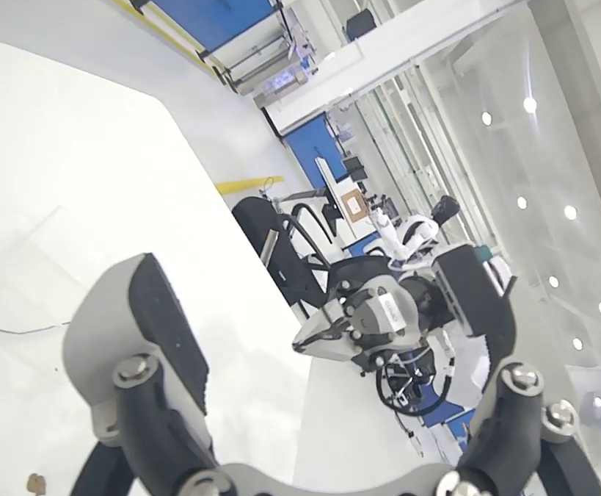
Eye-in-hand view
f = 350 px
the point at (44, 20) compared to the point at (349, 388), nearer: The point at (44, 20)
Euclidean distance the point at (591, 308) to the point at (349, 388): 413 cm
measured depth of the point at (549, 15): 322 cm
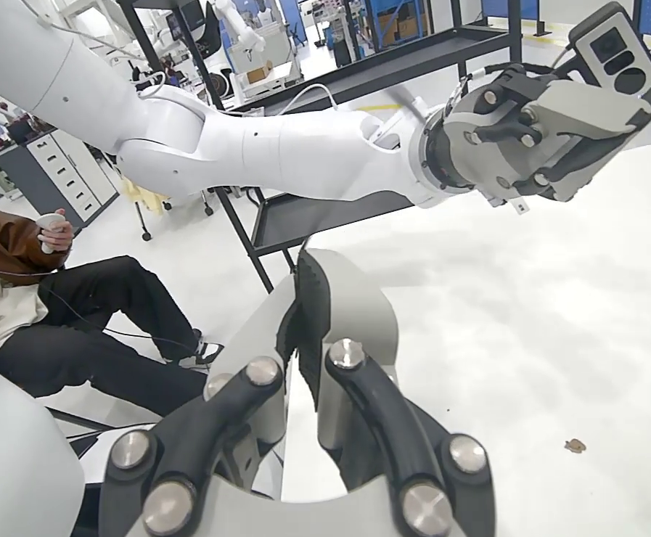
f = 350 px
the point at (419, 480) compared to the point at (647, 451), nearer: The point at (419, 480)
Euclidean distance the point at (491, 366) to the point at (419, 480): 31 cm
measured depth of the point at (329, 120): 36 cm
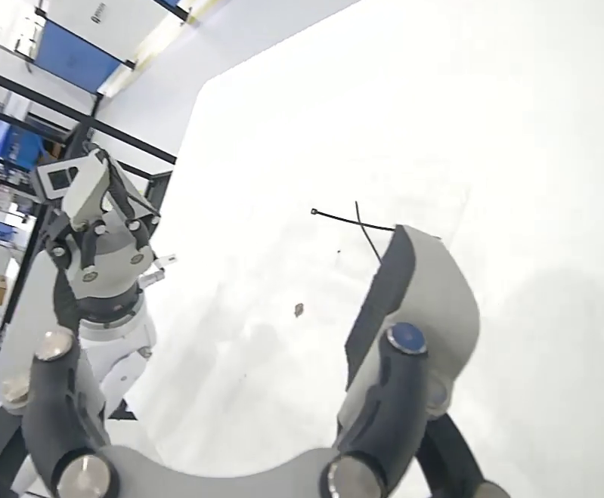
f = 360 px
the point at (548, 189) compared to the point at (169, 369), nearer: The point at (548, 189)
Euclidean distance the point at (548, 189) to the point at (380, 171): 13 cm
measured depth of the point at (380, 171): 34 cm
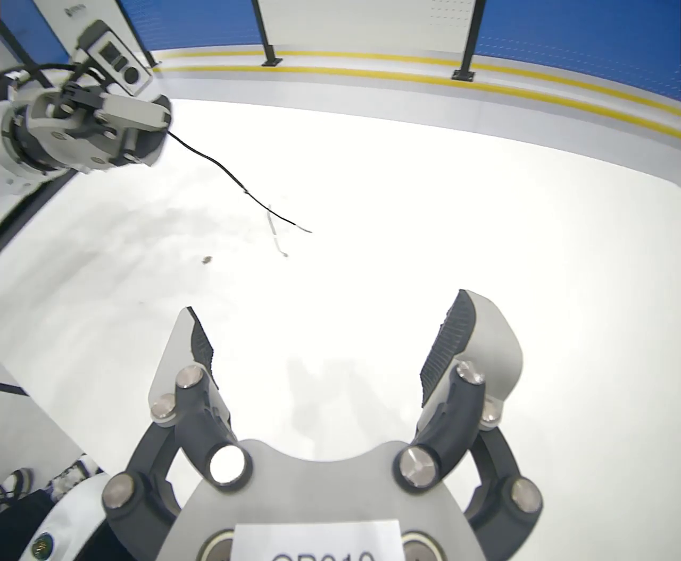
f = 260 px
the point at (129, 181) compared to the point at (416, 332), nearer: The point at (416, 332)
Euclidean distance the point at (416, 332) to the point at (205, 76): 260 cm
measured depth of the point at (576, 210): 30 cm
